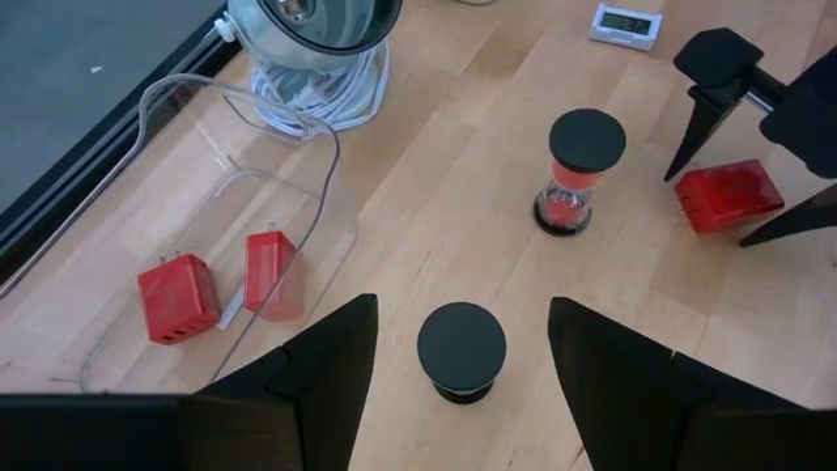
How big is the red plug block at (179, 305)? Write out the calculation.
Actual size ~ 6.0 cm
Edge pixels: (165, 264), (190, 337)
Apparent size = sqrt((190 - 165)**2 + (337 - 264)**2) = 77 px
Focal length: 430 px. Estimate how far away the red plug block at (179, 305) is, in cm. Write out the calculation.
Depth = focal length * actual size / apparent size = 430 * 6.0 / 77 = 33.5 cm
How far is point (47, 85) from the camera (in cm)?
172.8
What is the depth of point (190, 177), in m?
0.403
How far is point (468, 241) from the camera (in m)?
0.352
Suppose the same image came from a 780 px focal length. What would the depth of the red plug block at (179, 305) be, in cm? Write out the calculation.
Depth = focal length * actual size / apparent size = 780 * 6.0 / 77 = 60.8 cm
